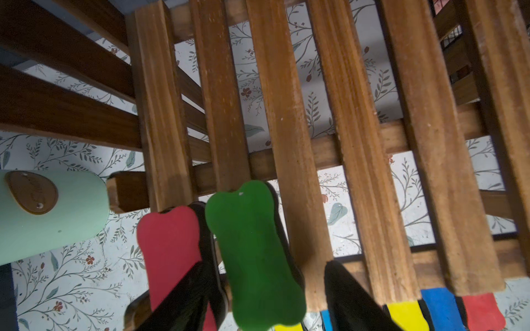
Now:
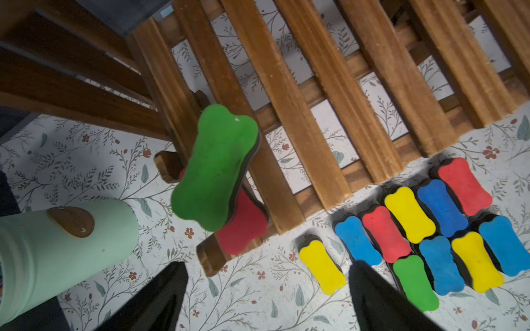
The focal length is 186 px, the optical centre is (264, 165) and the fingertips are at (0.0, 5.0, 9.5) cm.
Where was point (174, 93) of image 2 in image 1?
[162, 101]
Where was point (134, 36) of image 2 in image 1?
[135, 17]
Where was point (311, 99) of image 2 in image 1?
[323, 162]
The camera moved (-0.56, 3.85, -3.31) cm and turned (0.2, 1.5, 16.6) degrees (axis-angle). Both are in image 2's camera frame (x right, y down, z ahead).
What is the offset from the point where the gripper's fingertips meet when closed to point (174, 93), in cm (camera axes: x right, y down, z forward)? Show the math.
Match in image 1: (162, 101)
Lens distortion: small
Without the rotation = (162, 101) rotated by (-0.2, -1.5, -16.6) degrees = (141, 134)
Parallax in y = 134 − 93 = 41 px
Pixels from centre = 134 − 165 = -31 px
Depth = (focal length × move down − pixels from centre × move ahead) ÷ parallax = (186 × 3.85 − (-31) × (-3.31)) ÷ 41 = (716.1 − 102.61) ÷ 41 = 613.49 ÷ 41 = 15.0 cm
Right of the camera ≈ -7.3 cm
Down from the camera ≈ -5.5 cm
From the fingertips = (right, down, depth) − fingertips = (-7.3, -5.5, 15.0) − (0.0, 5.0, 9.5) = (-7.3, -10.5, 5.5) cm
Between the fingers? no
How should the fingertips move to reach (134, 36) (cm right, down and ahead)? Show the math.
Match in image 1: (135, 17)
Lens distortion: small
Without the rotation = (135, 17) rotated by (-0.2, -1.5, -16.6) degrees = (90, 59)
Parallax in x = 90 − 134 = -44 px
Pixels from centre = 90 − 264 = -174 px
Depth = (focal length × move right − pixels from centre × move ahead) ÷ parallax = (186 × (-0.56) − (-174) × (-3.31)) ÷ (-44) = (-104.16 − 575.94) ÷ (-44) = -680.1 ÷ (-44) = 15.5 cm
Right of the camera ≈ -10.9 cm
Down from the camera ≈ -10.1 cm
From the fingertips = (right, down, depth) − fingertips = (-10.9, -10.1, 15.5) − (0.0, 5.0, 9.5) = (-10.9, -15.1, 6.0) cm
Between the fingers? no
